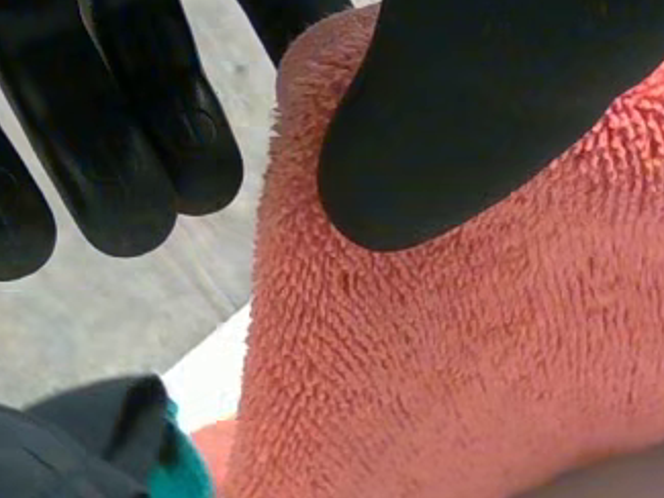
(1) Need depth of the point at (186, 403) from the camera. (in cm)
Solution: Estimated at 56.6 centimeters.
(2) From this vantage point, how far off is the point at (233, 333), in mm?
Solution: Roughly 650 millimeters from the viewpoint.
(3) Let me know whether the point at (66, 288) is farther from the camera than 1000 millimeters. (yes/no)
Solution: No
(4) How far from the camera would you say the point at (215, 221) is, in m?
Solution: Its depth is about 0.692 meters.
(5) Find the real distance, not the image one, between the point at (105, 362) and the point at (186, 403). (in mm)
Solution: The distance is about 114 millimeters.
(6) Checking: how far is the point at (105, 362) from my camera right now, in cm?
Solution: It's 64.4 centimeters away.
